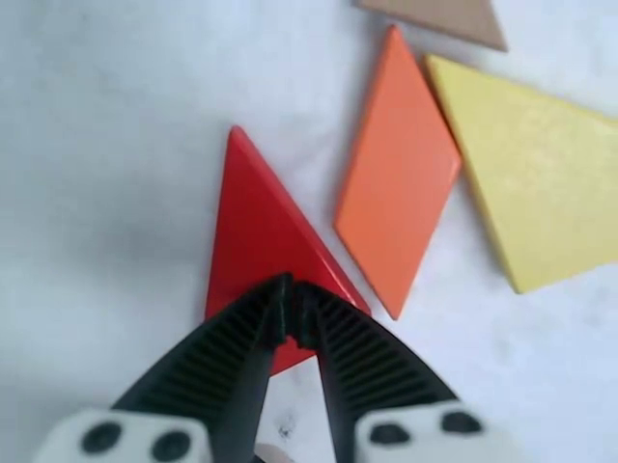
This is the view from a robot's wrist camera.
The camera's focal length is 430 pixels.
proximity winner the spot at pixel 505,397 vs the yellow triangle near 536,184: the yellow triangle near 536,184
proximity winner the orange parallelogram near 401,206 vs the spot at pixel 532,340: the orange parallelogram near 401,206
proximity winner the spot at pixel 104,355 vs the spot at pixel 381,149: the spot at pixel 381,149
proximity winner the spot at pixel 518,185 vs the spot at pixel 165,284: the spot at pixel 518,185
